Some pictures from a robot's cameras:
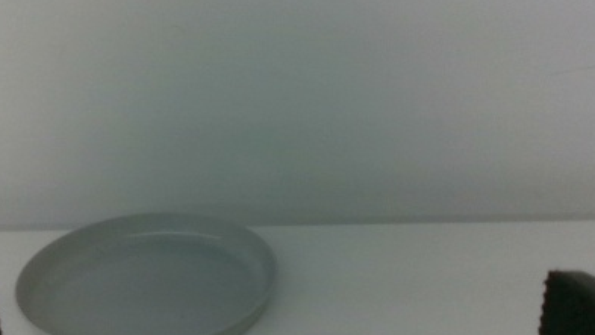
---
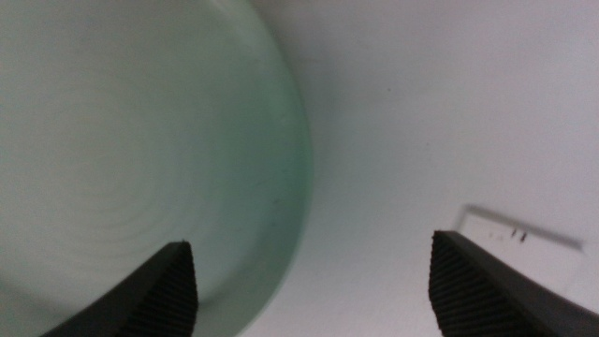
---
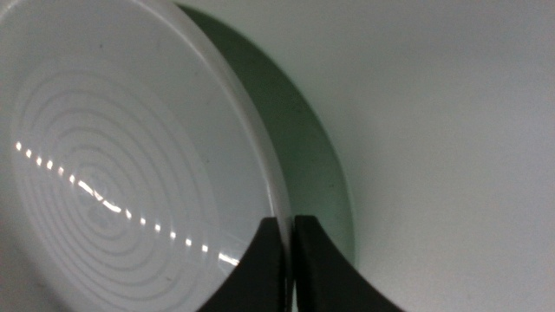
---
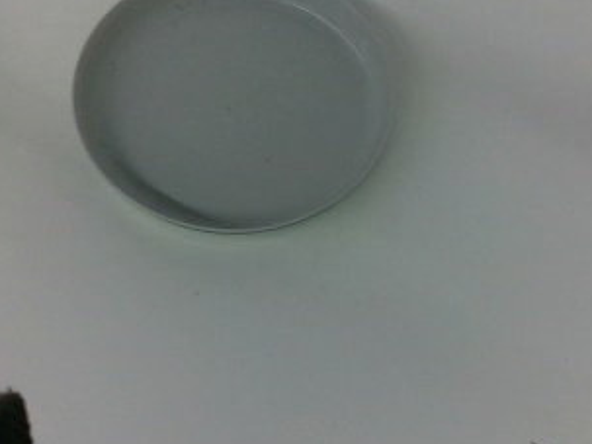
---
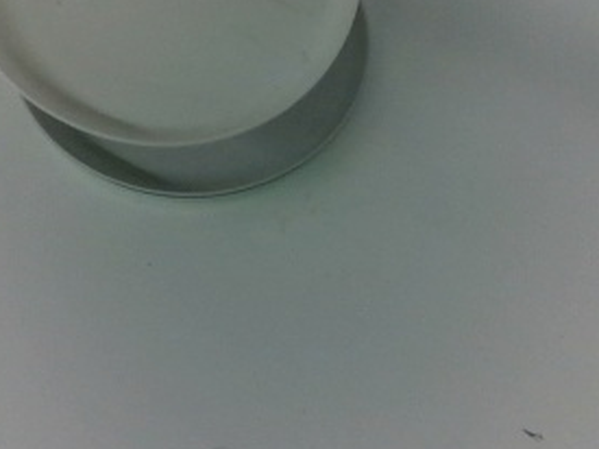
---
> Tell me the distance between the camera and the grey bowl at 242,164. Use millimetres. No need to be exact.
496 mm.
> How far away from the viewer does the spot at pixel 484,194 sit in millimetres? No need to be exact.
503 mm.
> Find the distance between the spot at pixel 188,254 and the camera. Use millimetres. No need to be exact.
480 mm.
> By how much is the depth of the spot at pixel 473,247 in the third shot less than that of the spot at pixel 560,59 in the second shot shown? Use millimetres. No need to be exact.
22 mm.
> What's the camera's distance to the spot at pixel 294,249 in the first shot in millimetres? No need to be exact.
559 mm.
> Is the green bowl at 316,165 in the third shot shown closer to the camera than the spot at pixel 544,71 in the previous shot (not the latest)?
Yes.
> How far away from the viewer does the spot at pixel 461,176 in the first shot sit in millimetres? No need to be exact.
686 mm.
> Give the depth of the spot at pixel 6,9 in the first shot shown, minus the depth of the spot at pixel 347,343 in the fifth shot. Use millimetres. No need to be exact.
102 mm.
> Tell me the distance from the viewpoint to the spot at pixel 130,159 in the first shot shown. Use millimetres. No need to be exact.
642 mm.
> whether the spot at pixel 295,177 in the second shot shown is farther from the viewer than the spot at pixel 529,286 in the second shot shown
Yes.
